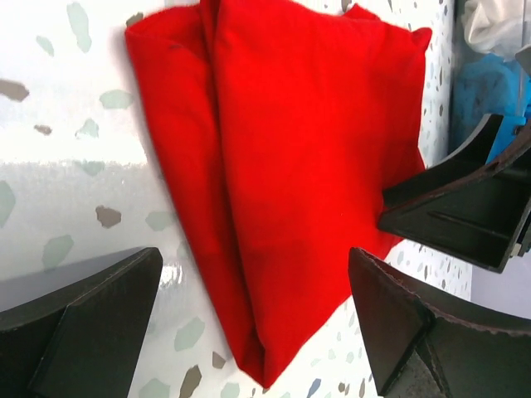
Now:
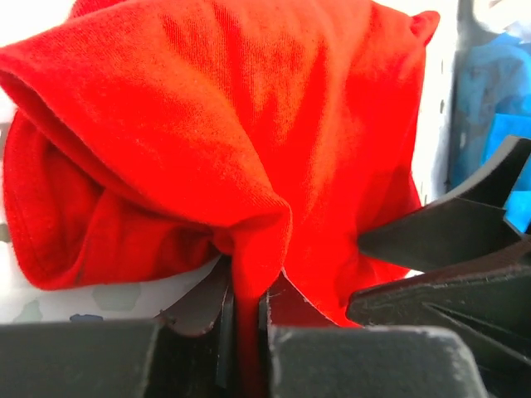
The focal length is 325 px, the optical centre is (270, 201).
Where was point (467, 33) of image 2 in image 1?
[460, 53]
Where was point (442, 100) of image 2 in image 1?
[441, 105]
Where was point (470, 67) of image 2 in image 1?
[463, 80]
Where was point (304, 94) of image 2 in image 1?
[352, 86]
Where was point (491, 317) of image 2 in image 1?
[473, 220]
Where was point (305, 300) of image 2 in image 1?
on the gripper
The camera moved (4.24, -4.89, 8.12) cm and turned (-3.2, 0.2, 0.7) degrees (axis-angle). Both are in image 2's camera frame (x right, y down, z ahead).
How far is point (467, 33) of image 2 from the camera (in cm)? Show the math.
In image 1: (460, 53)
Lens distortion: small
Without the rotation = (460, 53) rotated by (3.2, -0.2, -0.7) degrees = (462, 28)
Shift in x = 462 - 467 = -5 px, too small to triangulate
Estimated depth ≈ 37.2 cm
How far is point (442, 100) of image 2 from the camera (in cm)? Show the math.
In image 1: (441, 105)
Lens distortion: small
Without the rotation = (441, 105) rotated by (3.2, -0.2, -0.7) degrees = (441, 83)
Shift in y = 83 - 100 = -17 px
Pixels from centre = 83 - 201 = -118 px
Depth = (focal length × move down - pixels from centre × move ahead) / shift = (325 × (-4.89) - (-118) × 8.12) / (-17) = (-1589.25 - (-958.16)) / (-17) = -631.09 / (-17) = 37.1 cm
